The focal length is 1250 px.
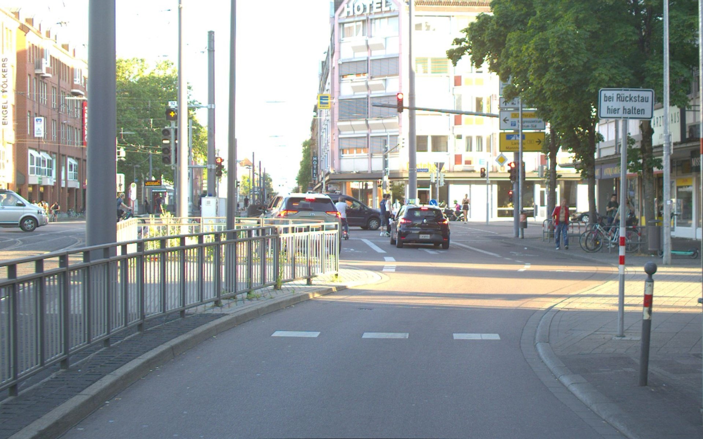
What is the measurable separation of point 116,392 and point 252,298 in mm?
8019

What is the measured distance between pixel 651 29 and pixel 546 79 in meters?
3.62

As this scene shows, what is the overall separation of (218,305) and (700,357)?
5.92 metres

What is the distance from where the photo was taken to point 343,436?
8.31 m

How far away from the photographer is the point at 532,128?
173 ft

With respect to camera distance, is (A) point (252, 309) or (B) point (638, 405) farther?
(A) point (252, 309)

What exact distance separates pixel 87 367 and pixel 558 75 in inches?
988

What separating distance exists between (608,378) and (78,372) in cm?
446

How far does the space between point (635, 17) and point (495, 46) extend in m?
9.31

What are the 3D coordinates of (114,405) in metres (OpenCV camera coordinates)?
(-1.72, 1.39, 9.20)

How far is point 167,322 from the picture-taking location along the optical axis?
13808 mm

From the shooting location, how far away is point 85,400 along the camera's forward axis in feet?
29.1

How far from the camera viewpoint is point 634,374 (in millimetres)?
10905

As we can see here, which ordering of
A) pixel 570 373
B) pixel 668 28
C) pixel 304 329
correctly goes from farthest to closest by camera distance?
pixel 668 28
pixel 304 329
pixel 570 373

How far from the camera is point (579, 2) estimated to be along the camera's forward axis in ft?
109

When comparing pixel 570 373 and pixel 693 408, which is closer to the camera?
pixel 693 408

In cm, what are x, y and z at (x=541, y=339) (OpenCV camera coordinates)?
(215, 138, 1398)

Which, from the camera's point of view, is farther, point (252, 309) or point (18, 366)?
point (252, 309)

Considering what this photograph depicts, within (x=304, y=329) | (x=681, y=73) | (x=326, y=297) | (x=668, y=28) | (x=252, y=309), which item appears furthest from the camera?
(x=668, y=28)

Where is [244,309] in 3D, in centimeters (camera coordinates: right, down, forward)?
(-134, 119, 1593)

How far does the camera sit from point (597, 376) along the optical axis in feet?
35.4

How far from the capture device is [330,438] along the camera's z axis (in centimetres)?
834

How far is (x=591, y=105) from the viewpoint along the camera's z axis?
3737 centimetres
